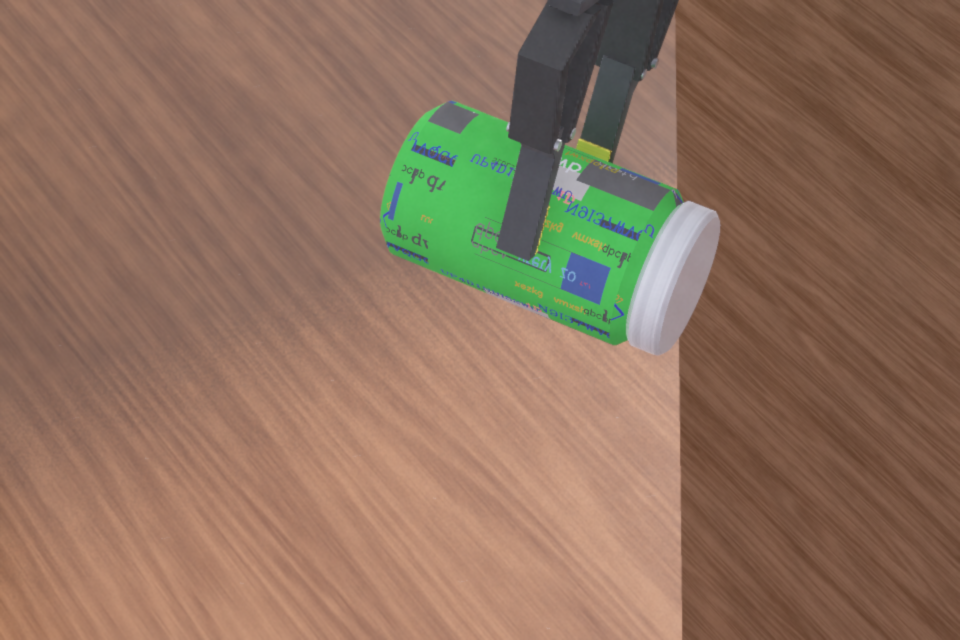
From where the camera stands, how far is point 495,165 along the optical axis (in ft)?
3.726

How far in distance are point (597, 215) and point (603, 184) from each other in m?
0.016

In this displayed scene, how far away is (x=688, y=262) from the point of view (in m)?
1.123

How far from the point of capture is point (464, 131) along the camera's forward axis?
3.759 feet

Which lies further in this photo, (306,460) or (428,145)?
(306,460)

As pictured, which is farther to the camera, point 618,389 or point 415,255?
point 618,389

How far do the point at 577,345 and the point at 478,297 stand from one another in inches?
4.55

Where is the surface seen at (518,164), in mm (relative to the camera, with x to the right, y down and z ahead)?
(15, -61, 1104)

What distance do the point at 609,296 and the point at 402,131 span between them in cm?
167.7

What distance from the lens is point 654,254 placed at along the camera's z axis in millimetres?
1117

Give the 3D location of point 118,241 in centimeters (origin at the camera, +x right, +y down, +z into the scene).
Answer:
(-34.3, -7.4, 267.1)

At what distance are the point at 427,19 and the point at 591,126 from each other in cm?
177.8

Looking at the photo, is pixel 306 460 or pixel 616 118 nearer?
pixel 616 118

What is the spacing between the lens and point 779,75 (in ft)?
4.452

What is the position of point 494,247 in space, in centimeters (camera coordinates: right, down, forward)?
(0.6, -2.9, 113.4)

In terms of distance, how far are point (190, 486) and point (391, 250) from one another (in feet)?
4.145

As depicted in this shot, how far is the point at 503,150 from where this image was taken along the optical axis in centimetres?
114.0

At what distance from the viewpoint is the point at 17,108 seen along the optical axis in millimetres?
2851

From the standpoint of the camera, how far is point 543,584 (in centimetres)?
228.6

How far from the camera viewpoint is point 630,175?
3.743 feet

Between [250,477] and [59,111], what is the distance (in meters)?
0.603
